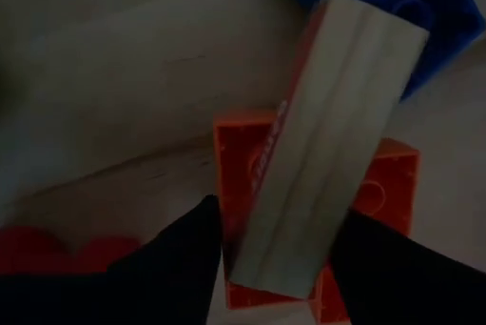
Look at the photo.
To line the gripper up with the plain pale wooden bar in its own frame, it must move 3 centimetres up.
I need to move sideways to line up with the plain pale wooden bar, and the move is 1 centimetre right.
